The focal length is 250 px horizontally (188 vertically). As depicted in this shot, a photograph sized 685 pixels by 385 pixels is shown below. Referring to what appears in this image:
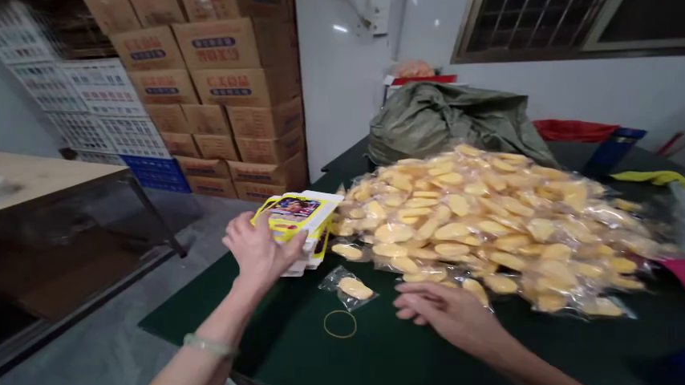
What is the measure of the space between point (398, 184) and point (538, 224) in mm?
279

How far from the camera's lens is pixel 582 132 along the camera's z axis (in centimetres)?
189.1

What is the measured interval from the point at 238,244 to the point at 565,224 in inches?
23.23

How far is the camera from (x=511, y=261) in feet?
1.455

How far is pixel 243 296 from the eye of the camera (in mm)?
261

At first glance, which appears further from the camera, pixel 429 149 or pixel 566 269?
pixel 429 149

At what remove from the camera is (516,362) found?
0.689 feet

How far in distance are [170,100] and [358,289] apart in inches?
79.82

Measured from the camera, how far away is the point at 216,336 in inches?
9.30

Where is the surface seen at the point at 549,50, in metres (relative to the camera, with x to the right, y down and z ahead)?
(1.358, -1.233, 1.993)

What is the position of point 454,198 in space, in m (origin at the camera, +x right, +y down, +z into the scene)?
(0.204, 0.016, 0.494)

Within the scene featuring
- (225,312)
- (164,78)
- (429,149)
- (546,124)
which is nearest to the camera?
(225,312)

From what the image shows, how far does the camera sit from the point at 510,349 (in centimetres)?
21.3

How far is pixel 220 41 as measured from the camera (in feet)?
4.448

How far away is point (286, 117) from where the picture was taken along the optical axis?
1692 mm

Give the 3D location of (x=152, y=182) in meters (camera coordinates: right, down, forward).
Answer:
(-2.032, -0.141, 2.550)

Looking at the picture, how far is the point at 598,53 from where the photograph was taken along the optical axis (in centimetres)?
194.5

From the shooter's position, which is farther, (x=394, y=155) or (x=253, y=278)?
(x=394, y=155)

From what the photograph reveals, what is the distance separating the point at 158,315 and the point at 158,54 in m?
1.929

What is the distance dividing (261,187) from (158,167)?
1286mm

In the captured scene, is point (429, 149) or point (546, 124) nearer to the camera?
point (429, 149)

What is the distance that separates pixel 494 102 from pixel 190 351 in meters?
1.047

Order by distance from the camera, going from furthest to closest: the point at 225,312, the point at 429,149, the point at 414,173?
1. the point at 429,149
2. the point at 414,173
3. the point at 225,312
